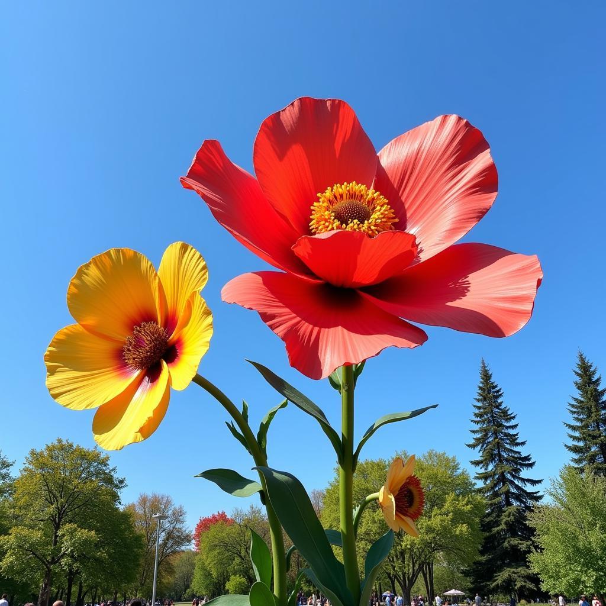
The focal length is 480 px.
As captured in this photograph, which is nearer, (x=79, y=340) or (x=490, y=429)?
(x=79, y=340)

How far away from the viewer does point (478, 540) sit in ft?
111

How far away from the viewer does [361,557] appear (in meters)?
29.5

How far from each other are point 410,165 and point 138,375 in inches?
30.8

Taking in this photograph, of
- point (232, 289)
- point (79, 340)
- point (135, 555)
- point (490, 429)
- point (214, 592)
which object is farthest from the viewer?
point (214, 592)

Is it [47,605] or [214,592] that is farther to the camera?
[214,592]

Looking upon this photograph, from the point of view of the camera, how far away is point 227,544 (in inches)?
1895

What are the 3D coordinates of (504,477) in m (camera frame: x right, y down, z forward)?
(16.66, 14.41, 40.00)

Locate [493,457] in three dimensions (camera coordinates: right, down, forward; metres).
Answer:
(16.36, 13.25, 41.59)

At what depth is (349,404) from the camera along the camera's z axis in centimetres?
101

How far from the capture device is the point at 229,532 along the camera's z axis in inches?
1946

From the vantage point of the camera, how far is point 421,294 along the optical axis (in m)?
0.93

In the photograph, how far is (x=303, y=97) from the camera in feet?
3.55

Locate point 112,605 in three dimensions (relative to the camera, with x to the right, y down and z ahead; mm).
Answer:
(-17020, 27078, 43281)

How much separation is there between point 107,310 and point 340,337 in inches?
21.1

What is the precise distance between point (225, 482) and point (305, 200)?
2.15 ft

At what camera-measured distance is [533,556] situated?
30.4 meters

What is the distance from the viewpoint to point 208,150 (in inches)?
38.2

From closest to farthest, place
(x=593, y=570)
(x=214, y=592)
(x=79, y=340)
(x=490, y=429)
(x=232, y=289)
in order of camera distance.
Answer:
(x=232, y=289) < (x=79, y=340) < (x=593, y=570) < (x=490, y=429) < (x=214, y=592)

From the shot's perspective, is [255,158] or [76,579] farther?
[76,579]

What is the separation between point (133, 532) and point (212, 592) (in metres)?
30.4

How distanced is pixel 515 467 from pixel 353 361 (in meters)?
45.3

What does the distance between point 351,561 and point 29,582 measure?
117 feet
